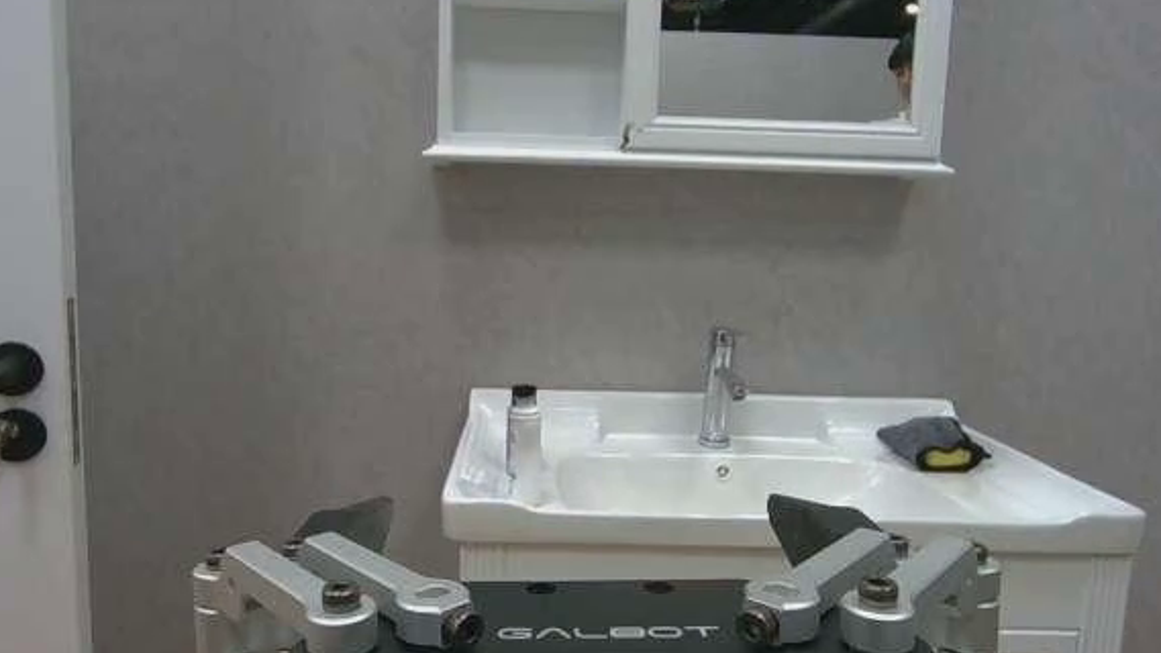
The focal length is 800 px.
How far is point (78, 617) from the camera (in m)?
0.79
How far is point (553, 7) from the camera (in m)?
1.24
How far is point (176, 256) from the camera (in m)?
1.30
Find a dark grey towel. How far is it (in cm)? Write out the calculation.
Position in the image: (919, 437)
Edge pixels: (884, 443), (976, 443)
Span in the image = 976 - 884 = 92 px
Actual span ≈ 13.2 cm
Depth = focal length × actual span / span in the image = 800 × 13.2 / 92 = 114.8 cm
